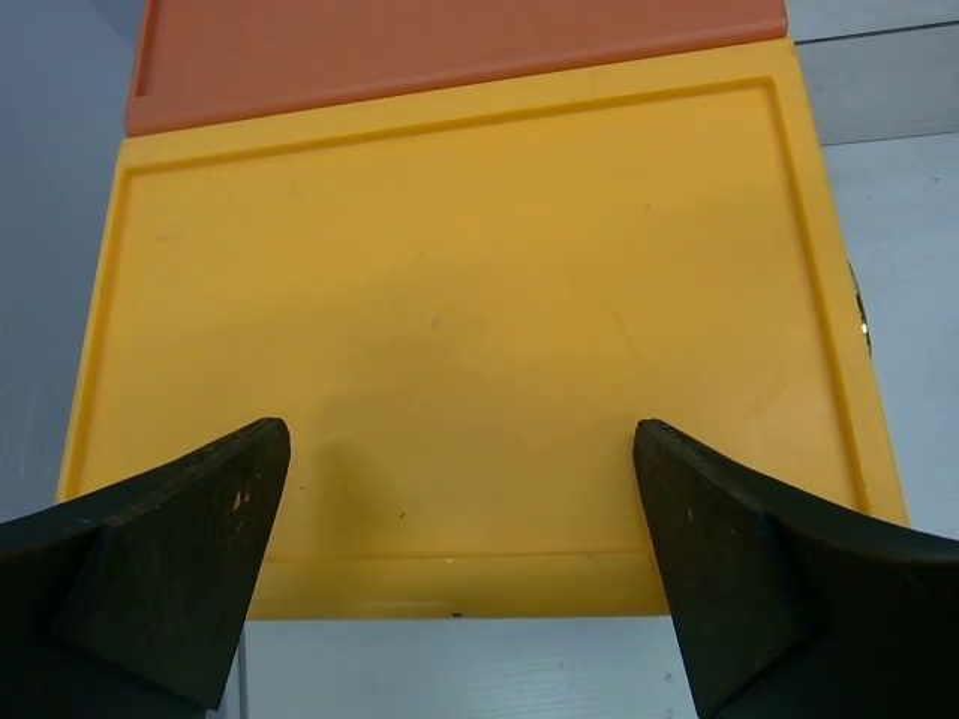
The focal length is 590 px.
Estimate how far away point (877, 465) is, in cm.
13.8
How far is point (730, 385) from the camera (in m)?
0.153
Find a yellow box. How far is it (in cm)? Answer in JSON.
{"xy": [450, 300], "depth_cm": 17.5}
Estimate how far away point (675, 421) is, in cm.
15.3
